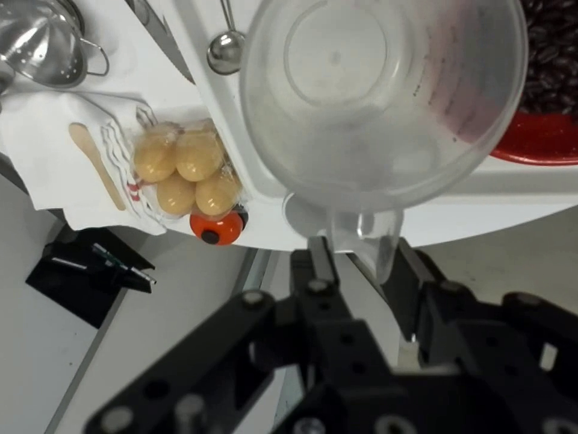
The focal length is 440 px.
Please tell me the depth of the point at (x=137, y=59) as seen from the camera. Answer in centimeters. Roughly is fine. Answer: Approx. 40 cm.
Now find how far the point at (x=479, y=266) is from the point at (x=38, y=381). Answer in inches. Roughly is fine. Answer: Approx. 59 in.
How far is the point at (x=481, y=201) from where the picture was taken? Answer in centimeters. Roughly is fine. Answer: Approx. 41 cm.
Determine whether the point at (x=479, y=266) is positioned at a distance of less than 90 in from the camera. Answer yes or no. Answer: Yes.
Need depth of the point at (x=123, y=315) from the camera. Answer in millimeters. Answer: Approx. 1260 mm.
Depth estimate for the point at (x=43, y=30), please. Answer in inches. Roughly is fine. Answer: Approx. 15 in.
